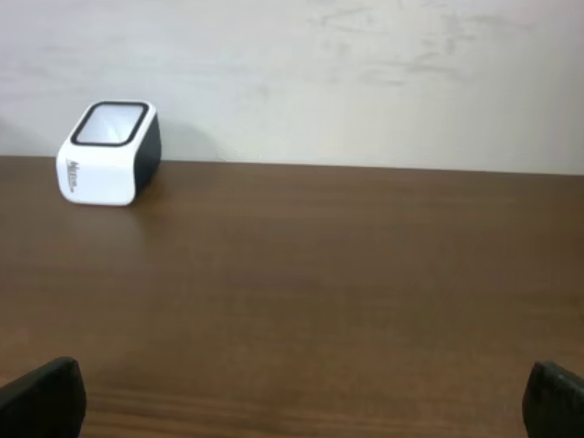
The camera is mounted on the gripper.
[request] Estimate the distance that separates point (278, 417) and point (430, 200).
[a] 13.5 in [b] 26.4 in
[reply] a
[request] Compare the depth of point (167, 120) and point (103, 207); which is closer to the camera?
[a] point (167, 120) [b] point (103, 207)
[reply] b
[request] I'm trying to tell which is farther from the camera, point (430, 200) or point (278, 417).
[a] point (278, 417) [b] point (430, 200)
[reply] b
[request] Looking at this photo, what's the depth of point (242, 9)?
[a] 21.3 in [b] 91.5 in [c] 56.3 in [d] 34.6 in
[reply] a
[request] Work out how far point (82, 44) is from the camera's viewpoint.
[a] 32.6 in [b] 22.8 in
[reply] b
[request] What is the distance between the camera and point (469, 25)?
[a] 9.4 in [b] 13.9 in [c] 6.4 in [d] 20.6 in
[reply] d
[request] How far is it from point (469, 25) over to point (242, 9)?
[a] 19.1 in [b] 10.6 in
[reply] b
